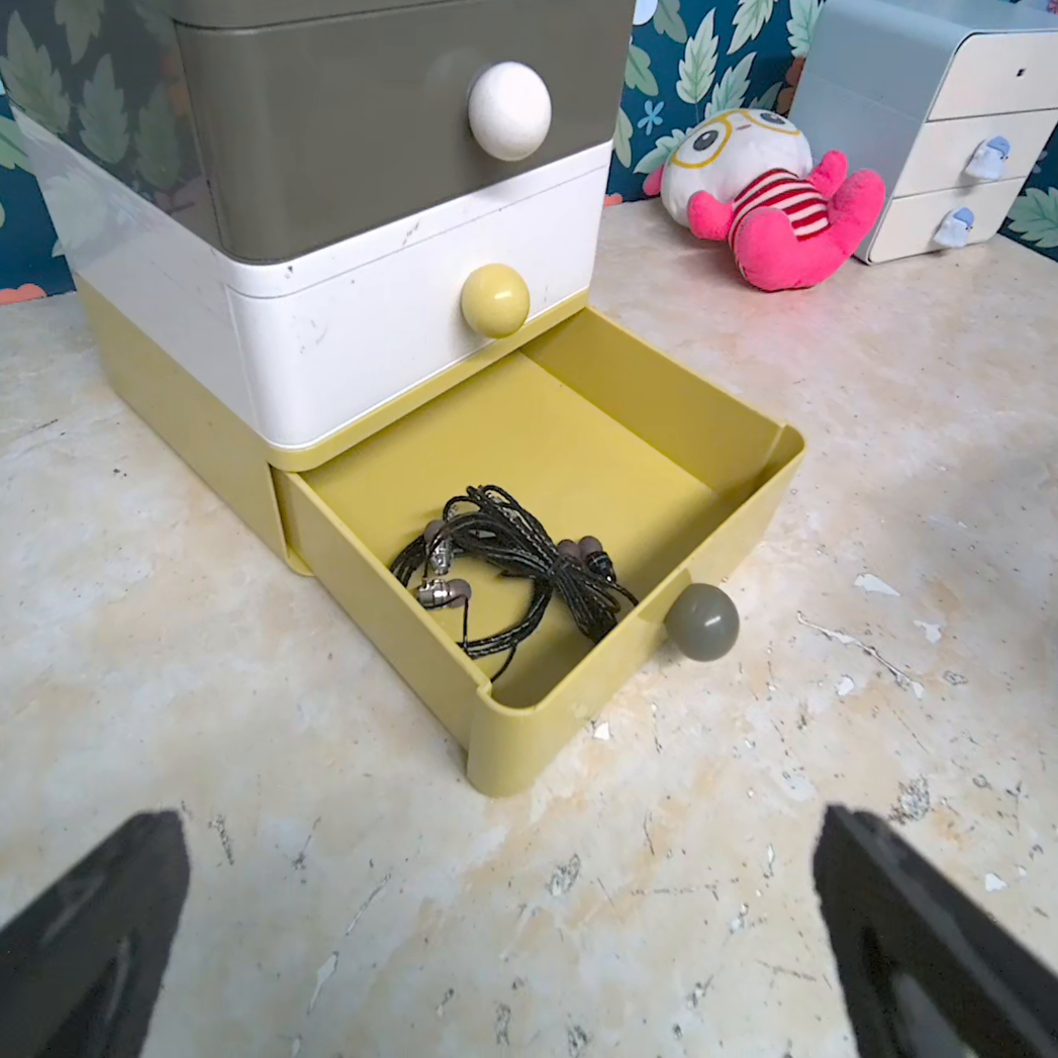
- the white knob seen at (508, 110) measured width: 2.8cm
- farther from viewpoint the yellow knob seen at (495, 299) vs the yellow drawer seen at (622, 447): the yellow drawer
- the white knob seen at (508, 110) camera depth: 22.5cm
